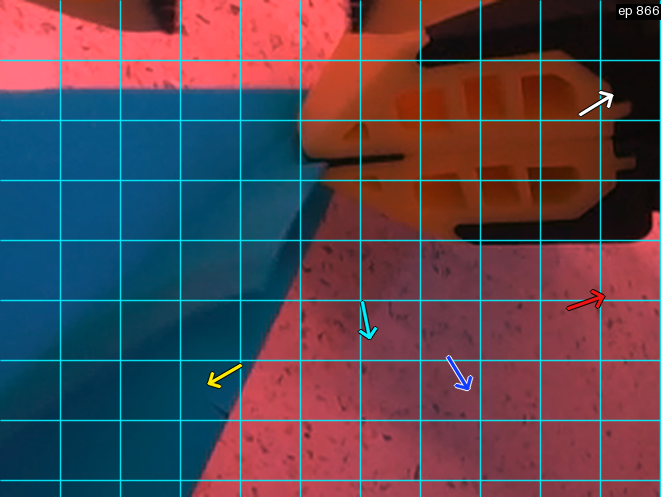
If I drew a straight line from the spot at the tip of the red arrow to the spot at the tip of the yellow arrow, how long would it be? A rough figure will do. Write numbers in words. sixteen centimetres
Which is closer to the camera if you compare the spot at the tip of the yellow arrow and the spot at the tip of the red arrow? the spot at the tip of the yellow arrow
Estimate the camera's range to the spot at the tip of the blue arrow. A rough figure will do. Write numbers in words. twenty-three centimetres
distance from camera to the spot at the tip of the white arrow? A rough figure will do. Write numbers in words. seventeen centimetres
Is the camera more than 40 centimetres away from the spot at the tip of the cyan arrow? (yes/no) no
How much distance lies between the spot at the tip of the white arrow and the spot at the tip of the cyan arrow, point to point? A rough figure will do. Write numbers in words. eight centimetres
